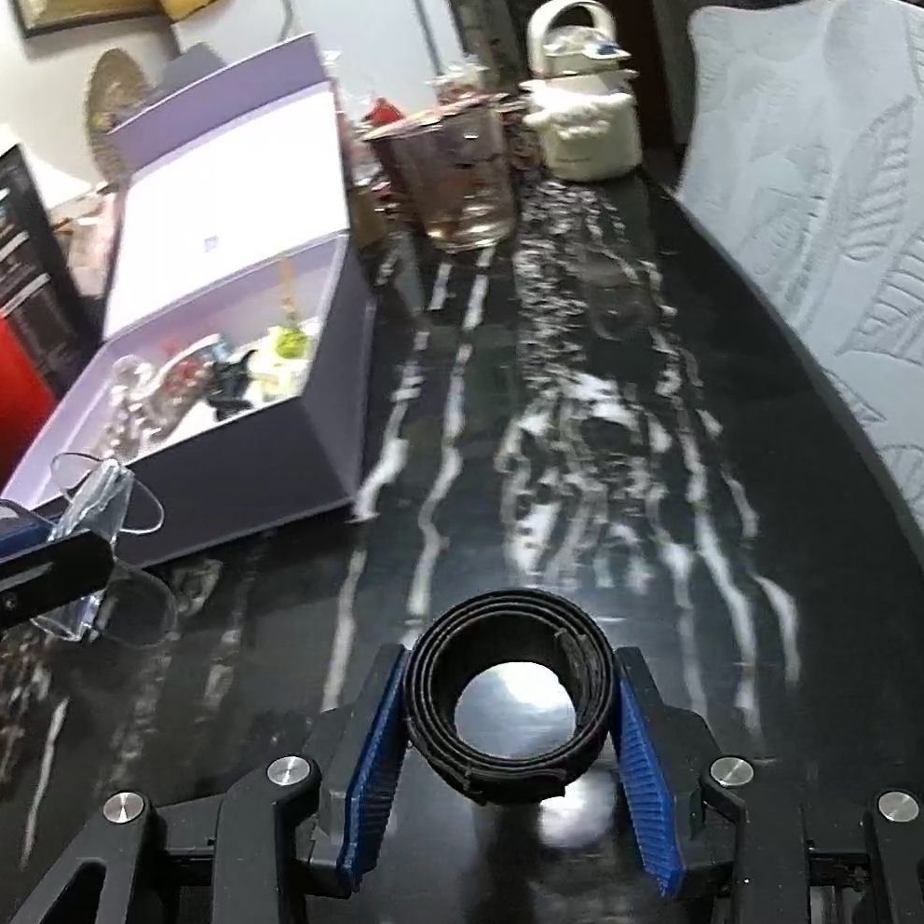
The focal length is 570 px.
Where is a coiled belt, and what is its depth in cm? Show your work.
Pixel: (514, 623)
Edges: (403, 696), (616, 696)
Size in the image = 616 - 403 = 213 px
Physical size ~ 4.0 cm
Distance from the camera = focal length * physical size / size in the image = 570 * 4.0 / 213 = 10.7 cm
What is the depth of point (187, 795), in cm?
16.1
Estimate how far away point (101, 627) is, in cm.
14.6
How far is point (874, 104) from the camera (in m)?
0.26
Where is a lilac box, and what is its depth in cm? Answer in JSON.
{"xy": [235, 195], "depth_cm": 38.1}
